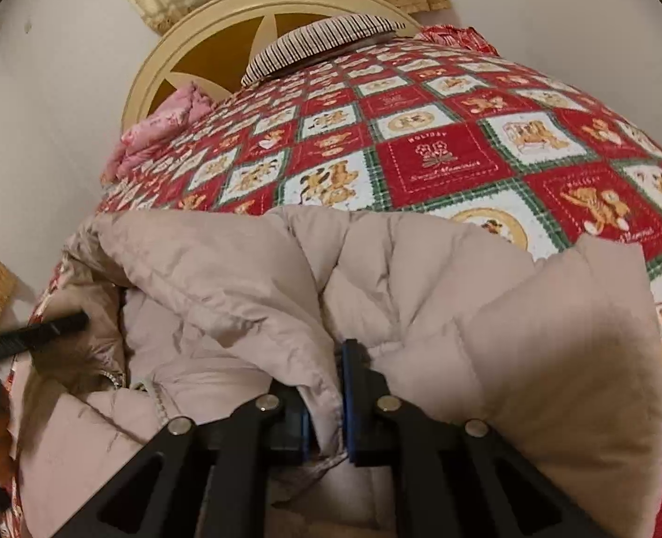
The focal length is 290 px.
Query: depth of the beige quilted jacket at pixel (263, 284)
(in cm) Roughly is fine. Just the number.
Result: 12
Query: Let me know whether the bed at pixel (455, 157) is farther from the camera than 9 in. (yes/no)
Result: No.
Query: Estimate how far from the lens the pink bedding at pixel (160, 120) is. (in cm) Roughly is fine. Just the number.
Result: 79
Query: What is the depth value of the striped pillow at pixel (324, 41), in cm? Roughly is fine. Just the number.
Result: 67
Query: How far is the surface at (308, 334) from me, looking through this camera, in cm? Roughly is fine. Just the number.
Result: 10
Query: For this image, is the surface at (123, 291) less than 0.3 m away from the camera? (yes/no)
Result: Yes.
